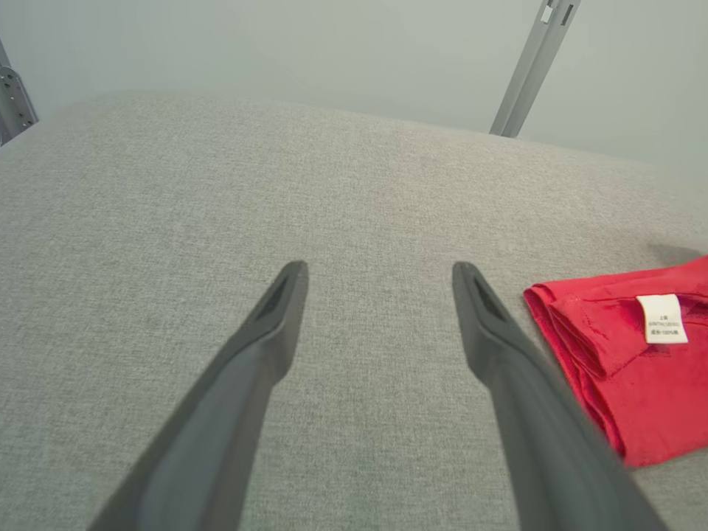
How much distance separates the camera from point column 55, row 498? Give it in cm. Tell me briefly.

Point column 55, row 498 sits 14.5 cm from the camera.

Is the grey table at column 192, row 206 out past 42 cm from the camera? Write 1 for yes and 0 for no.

0

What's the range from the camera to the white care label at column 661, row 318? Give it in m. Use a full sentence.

The camera sees the white care label at column 661, row 318 at a depth of 0.210 m.

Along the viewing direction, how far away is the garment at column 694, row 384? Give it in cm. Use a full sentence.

In this image, the depth of the garment at column 694, row 384 is roughly 20.3 cm.

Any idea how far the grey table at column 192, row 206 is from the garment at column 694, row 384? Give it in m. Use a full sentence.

The grey table at column 192, row 206 and the garment at column 694, row 384 sit about 0.346 m from each other.

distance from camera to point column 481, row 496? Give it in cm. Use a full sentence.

In this image, the depth of point column 481, row 496 is roughly 16.8 cm.

